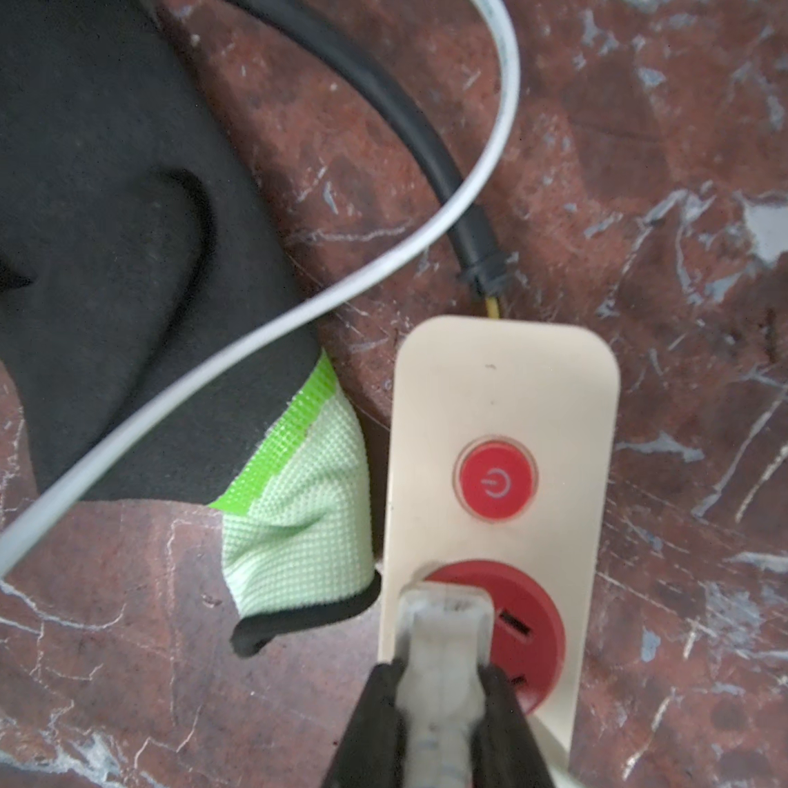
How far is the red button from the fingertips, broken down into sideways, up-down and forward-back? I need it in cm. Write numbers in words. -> Right by one centimetre, up by three centimetres, forward by two centimetres
